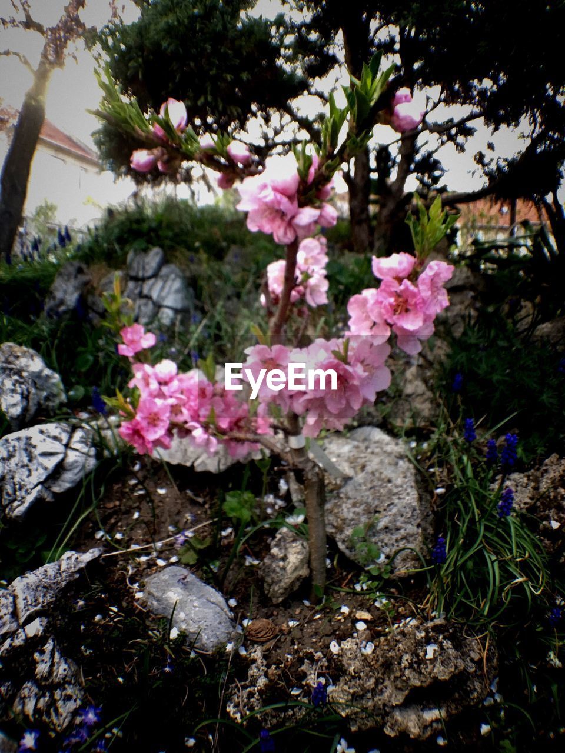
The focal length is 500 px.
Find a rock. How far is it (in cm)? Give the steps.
Pixel: (411, 677)
Edge pixels: (329, 698), (495, 659)
Size in pixels = √((495 - 329)² + (698 - 659)²) = 171 px
True size ≈ 13.1 cm
Depth = focal length · true size / size in pixels = 500 · 13.1 / 171 = 38.3 cm
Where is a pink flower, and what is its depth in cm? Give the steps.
Pixel: (435, 287)
Edge pixels: (431, 319), (438, 261)
Size in pixels = √((438 - 431)² + (319 - 261)²) = 58 px
True size ≈ 3.8 cm
Depth = focal length · true size / size in pixels = 500 · 3.8 / 58 = 32.8 cm
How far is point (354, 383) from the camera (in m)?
0.349
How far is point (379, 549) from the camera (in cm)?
47.2
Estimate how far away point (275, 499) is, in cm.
56.9
